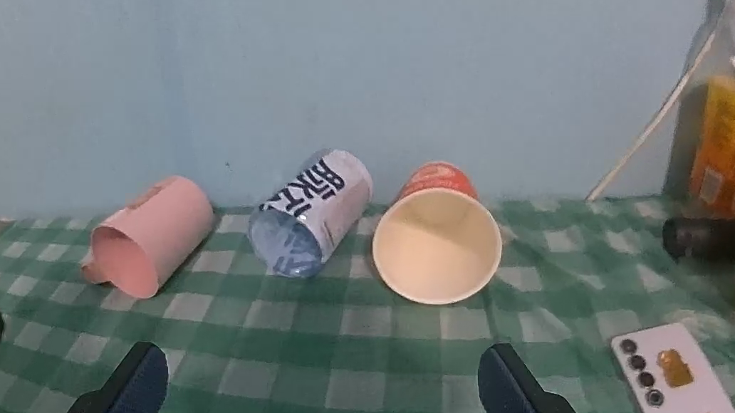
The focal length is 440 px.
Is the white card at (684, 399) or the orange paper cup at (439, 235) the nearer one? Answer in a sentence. Weighing the white card at (684, 399) against the orange paper cup at (439, 235) for camera distance, the nearer is the white card.
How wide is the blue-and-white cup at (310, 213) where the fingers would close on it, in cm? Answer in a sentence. Side to side, the width of the blue-and-white cup at (310, 213) is about 6.1 cm.
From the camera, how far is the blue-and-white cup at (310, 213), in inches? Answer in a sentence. The estimated depth of the blue-and-white cup at (310, 213) from the camera is 12.4 in.
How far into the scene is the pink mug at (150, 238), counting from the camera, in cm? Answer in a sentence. The pink mug at (150, 238) is at a depth of 32.0 cm.
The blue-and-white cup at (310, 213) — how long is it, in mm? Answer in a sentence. Along its longest axis, the blue-and-white cup at (310, 213) measures 118 mm.
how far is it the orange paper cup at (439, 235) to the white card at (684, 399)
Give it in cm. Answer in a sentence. The 3D distance between the orange paper cup at (439, 235) and the white card at (684, 399) comes to 22.4 cm.
